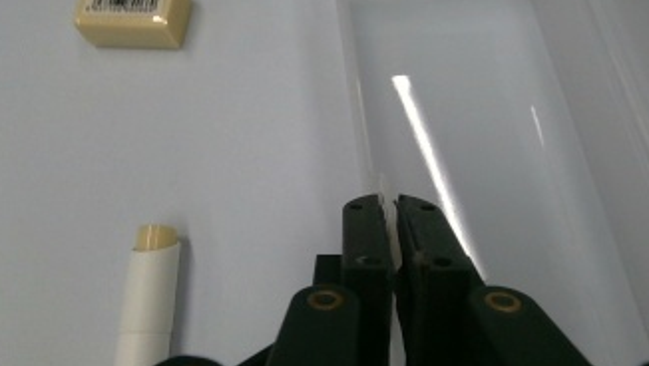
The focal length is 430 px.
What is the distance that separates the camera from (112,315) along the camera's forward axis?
0.121 m

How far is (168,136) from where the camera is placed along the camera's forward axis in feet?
0.467

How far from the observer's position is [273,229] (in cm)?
12.7

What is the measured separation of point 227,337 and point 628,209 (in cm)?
11.5

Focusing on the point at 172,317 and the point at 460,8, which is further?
the point at 460,8

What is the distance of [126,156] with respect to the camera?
0.462ft

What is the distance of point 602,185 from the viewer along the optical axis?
0.122 m

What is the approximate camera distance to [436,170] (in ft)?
0.423

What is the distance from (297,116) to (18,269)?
94 millimetres

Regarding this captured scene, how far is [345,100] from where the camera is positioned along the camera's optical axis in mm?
141

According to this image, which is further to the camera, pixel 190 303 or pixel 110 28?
pixel 110 28

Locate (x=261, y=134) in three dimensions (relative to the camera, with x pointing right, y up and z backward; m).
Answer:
(-0.020, 0.015, -0.139)

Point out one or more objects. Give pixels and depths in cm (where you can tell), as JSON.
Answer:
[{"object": "clear box", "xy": [500, 110]}, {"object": "eraser", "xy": [132, 10], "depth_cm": 14.7}]

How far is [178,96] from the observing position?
0.485 feet

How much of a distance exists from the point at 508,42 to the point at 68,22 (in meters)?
0.158

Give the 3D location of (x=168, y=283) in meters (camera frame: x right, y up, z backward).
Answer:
(-0.041, -0.027, -0.115)
